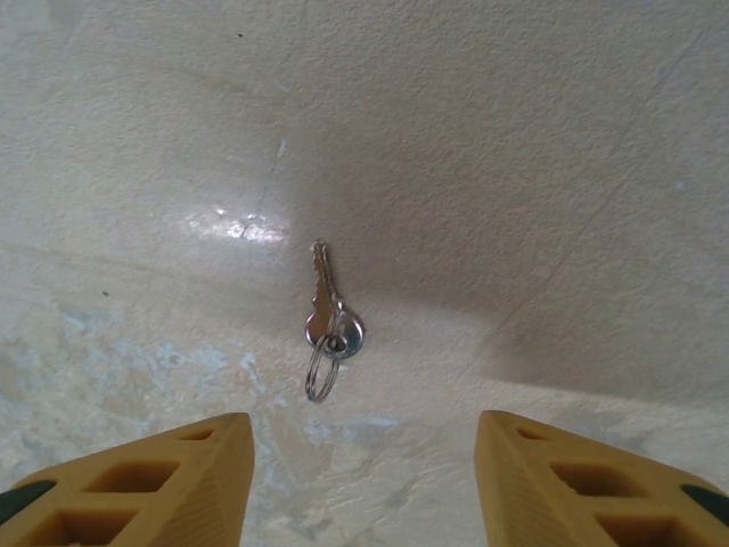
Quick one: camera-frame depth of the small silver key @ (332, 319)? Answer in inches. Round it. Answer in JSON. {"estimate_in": 4}
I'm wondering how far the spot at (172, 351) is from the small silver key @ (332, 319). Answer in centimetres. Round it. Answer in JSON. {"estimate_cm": 5}
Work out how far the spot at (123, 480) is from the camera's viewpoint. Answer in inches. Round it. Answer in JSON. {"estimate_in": 3}
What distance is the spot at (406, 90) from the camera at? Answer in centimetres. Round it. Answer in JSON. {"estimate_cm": 8}
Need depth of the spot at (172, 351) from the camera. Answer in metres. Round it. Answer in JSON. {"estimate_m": 0.12}
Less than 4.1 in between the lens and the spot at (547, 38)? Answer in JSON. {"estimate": true}
